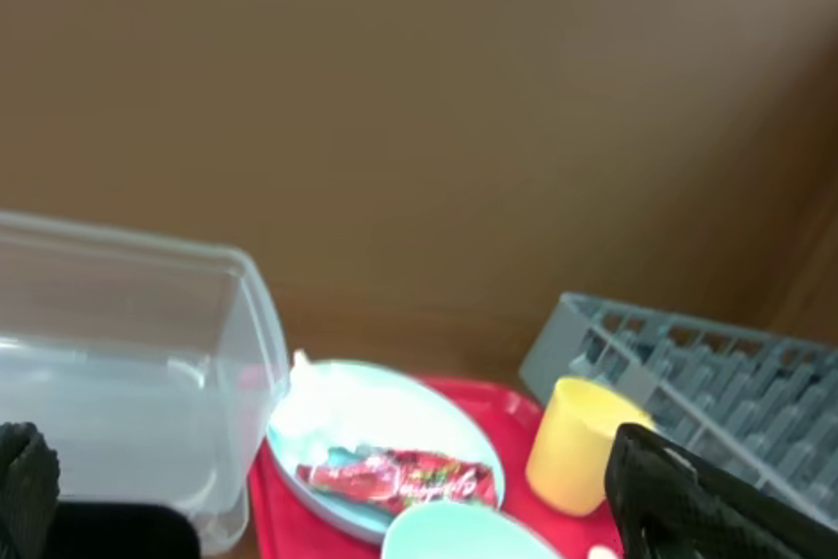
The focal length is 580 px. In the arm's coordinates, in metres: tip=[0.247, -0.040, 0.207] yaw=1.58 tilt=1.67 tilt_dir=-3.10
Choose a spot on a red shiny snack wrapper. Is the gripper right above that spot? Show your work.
Red shiny snack wrapper: at (399, 479)
Where the gripper would land: below the picture
Gap right in the picture: about 0.102 m
Gap up in the picture: about 0.232 m
Picture right, in the arm's axes = (cos(yaw), sin(yaw)) = (cos(1.58), sin(1.58)) = (-0.009, 1.000)
Picture up, in the arm's axes = (-sin(yaw), cos(yaw)) = (-1.000, -0.009)
Move = gap right * picture right + gap up * picture up = 0.102 * (-0.009, 1.000) + 0.232 * (-1.000, -0.009) = (-0.233, 0.100) m
Target = tip + move = (0.247, -0.040) + (-0.233, 0.100) = (0.014, 0.060) m
Length of the move = sqrt((-0.233)^2 + 0.100^2) = 0.254 m
Lined up (within 0.02 m)? 0.254 >= 0.02, so no
